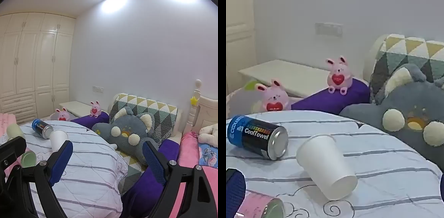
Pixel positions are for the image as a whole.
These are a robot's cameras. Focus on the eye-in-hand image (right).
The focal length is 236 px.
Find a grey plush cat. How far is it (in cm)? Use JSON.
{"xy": [426, 123], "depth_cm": 84.5}
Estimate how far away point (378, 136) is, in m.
0.487
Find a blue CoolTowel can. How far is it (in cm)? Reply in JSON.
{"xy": [259, 136], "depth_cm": 39.8}
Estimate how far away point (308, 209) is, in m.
0.312
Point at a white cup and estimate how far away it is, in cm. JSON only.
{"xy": [327, 166], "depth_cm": 32.6}
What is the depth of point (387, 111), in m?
0.938
